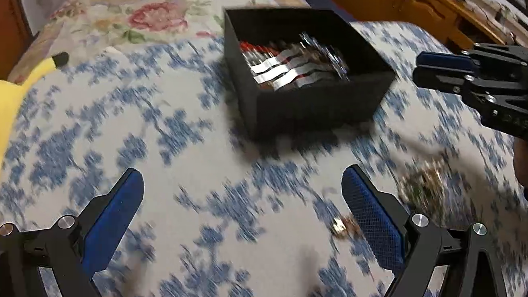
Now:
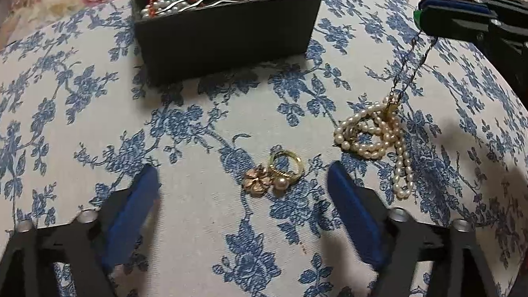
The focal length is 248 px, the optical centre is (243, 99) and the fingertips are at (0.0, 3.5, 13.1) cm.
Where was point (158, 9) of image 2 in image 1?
[251, 64]
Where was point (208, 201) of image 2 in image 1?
[305, 243]
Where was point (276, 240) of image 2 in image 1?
[354, 272]
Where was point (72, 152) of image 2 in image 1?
[171, 194]
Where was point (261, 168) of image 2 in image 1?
[344, 216]
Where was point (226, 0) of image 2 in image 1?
[316, 66]
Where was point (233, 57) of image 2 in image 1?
[322, 121]
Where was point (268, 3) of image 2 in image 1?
[360, 82]
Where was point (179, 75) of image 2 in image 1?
[274, 132]
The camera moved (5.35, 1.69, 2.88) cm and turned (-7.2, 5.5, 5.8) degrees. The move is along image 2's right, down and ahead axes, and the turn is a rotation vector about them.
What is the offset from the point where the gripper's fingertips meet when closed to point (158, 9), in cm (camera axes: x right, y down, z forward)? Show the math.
Same point in image 1: (251, 64)
Lens distortion: too large to triangulate
Estimated depth: about 19.8 cm
Right of the camera: about -7.4 cm
Down from the camera: about -7.9 cm
From the fingertips = (right, down, depth) - fingertips = (-7.4, -7.9, 19.8) - (0.0, 3.5, 13.1) = (-7.4, -11.4, 6.7) cm
Would the fingertips close on that exact spot? no
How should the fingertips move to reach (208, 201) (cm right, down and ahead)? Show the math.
Same point in image 1: (305, 243)
Lens distortion: too large to triangulate
Estimated depth: about 12.4 cm
Right of the camera: about -1.8 cm
Down from the camera: about 5.5 cm
From the fingertips = (right, down, depth) - fingertips = (-1.8, 5.5, 12.4) - (0.0, 3.5, 13.1) = (-1.8, 2.0, -0.7) cm
Would the fingertips close on that exact spot? maybe
